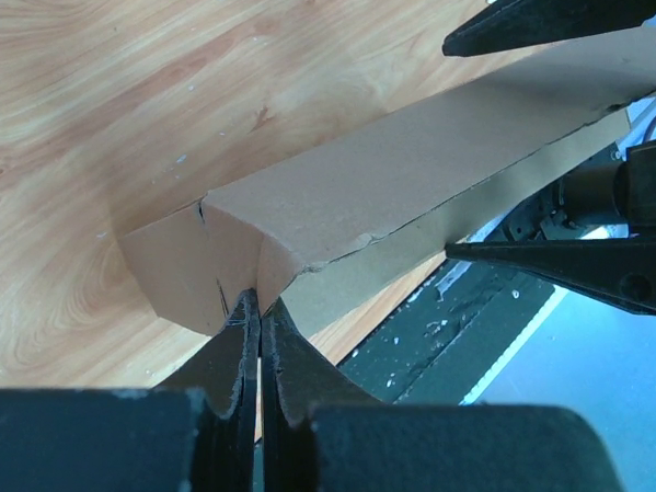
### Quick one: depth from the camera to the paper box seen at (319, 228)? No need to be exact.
~13 centimetres

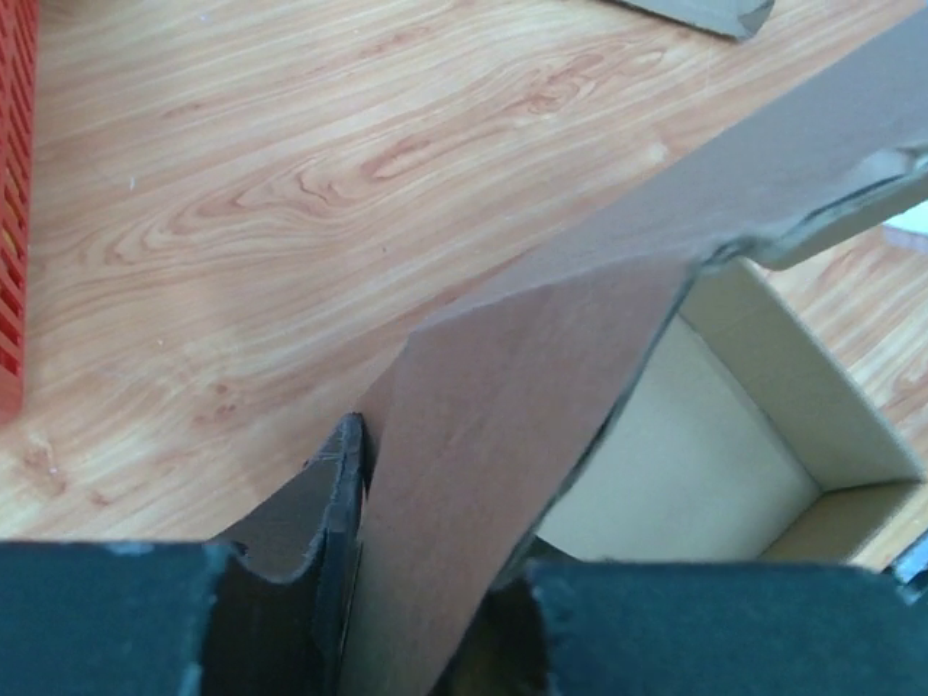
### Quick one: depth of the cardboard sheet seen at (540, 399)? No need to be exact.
~8 centimetres

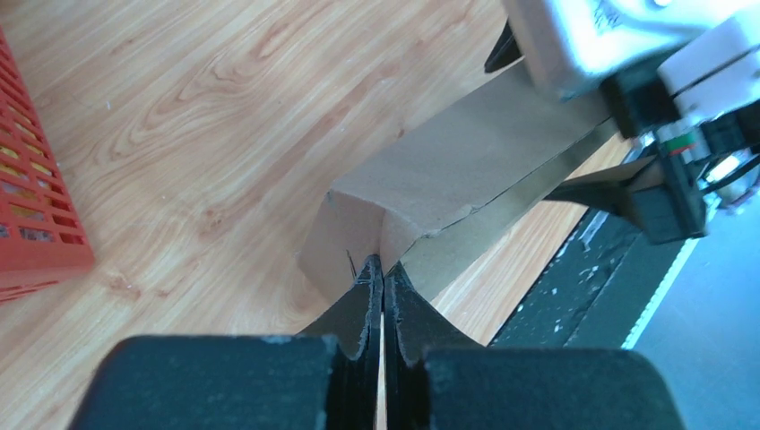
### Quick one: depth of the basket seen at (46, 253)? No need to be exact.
~24 centimetres

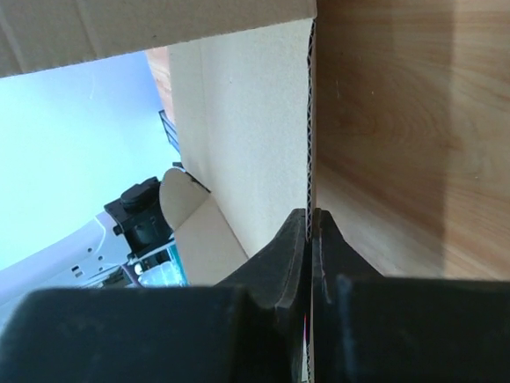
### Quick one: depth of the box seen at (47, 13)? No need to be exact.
~11 centimetres

